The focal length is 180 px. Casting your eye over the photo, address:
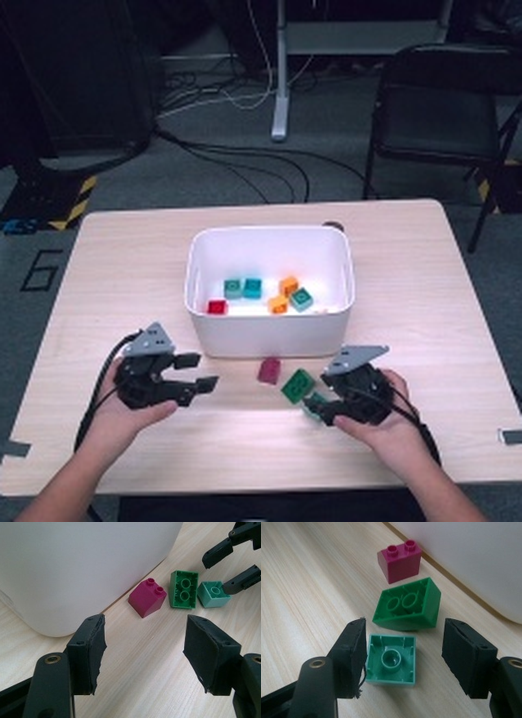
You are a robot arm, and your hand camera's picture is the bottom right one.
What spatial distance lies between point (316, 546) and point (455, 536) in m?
0.151

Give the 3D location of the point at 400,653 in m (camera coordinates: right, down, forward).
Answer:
(0.006, 0.023, 0.123)

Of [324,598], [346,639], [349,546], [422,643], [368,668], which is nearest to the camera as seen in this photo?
[346,639]

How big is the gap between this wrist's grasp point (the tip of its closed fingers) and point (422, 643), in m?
0.037

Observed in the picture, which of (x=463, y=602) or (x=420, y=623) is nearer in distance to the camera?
(x=420, y=623)

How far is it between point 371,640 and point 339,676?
0.052 metres

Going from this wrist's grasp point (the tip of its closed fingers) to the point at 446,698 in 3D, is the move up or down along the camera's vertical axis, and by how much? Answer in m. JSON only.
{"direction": "down", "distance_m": 0.048}

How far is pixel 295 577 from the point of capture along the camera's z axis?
0.180 metres

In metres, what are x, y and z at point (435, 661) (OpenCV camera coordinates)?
(0.034, 0.032, 0.136)

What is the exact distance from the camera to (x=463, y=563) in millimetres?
142

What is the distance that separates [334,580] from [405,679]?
0.391 ft

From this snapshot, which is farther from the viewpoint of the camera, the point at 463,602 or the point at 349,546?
the point at 349,546

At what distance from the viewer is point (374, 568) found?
0.181 m

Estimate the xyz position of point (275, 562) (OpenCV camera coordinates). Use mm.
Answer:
(-127, -63, 190)

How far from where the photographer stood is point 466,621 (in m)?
0.150

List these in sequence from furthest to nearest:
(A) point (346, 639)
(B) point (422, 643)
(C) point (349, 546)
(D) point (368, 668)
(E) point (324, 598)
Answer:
(C) point (349, 546), (E) point (324, 598), (B) point (422, 643), (D) point (368, 668), (A) point (346, 639)

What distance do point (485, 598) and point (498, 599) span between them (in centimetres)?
1.1

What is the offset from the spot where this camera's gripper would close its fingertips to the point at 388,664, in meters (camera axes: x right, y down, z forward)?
(-0.010, 0.024, 0.009)

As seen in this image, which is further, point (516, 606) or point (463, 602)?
point (463, 602)

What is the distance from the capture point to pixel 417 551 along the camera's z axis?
0.150m

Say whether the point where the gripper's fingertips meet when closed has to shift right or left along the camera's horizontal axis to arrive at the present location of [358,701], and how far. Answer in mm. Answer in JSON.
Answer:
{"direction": "left", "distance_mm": 31}

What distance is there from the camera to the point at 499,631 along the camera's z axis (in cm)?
14.5

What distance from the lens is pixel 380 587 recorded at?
170mm

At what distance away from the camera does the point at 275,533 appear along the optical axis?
0.212 metres

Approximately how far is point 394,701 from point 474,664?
7.3cm

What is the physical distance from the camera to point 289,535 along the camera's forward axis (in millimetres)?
209

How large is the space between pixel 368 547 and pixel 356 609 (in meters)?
0.079
